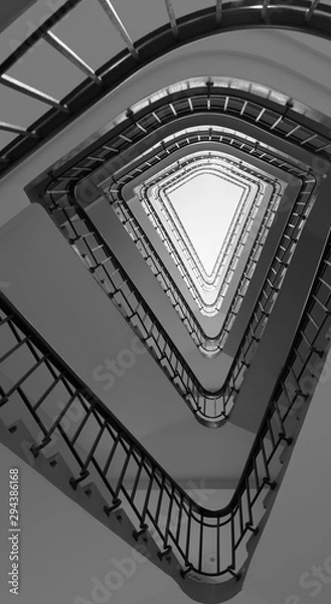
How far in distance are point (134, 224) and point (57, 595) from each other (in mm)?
6822

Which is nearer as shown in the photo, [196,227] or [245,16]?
[245,16]

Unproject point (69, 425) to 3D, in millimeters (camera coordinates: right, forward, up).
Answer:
(-1282, 6629, -1653)

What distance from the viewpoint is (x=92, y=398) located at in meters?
3.45

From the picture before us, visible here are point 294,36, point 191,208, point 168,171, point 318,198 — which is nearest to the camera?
point 294,36

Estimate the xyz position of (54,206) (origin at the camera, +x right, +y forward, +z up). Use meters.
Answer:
(-1.27, 5.66, 1.09)

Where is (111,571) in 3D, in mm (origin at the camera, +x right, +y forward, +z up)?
(-388, 3525, -1920)

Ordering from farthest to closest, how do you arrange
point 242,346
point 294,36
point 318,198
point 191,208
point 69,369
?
point 191,208 → point 242,346 → point 318,198 → point 294,36 → point 69,369

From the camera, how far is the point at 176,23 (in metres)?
3.96

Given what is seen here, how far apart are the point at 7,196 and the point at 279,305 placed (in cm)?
368

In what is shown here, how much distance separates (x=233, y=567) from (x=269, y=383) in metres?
3.66

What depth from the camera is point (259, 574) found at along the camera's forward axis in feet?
12.4

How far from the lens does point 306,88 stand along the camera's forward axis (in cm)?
444

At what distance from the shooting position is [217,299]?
12391mm

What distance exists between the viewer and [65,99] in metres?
4.45

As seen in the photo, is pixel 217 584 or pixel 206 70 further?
pixel 206 70

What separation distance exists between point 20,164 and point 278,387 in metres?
3.28

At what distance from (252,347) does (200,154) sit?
18.6 feet

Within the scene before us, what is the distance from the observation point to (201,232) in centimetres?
1742

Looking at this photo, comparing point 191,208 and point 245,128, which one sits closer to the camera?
point 245,128

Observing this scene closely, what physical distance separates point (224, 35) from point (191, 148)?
5.84 meters

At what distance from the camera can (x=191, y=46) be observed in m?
4.19

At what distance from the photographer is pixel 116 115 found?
4723 mm
